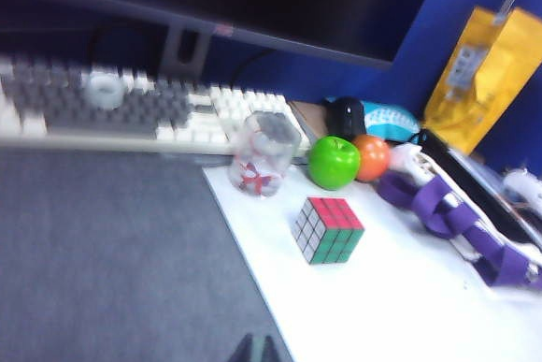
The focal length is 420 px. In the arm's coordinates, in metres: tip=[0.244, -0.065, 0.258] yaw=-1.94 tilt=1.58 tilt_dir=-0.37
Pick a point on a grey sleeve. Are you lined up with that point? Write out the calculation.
Grey sleeve: pixel (96, 273)
Going straight down, the gripper lands: below the image
Error right in the image ~ -0.106 m
Error up in the image ~ 0.210 m
Image right, in the arm's axes = (cos(yaw), sin(yaw)) = (cos(-1.94), sin(-1.94)) = (-0.361, -0.933)
Image up, in the arm's axes = (-sin(yaw), cos(yaw)) = (0.933, -0.361)
Move = error right * image right + error up * image up = -0.106 * (-0.361, -0.933) + 0.210 * (0.933, -0.361) = (0.234, 0.023) m
Goal = tip + move = (0.244, -0.065) + (0.234, 0.023) = (0.478, -0.042) m
Distance to move = sqrt(0.234**2 + 0.023**2) = 0.235 m
Lined up (within 0.02 m)? 0.235 >= 0.02, so no
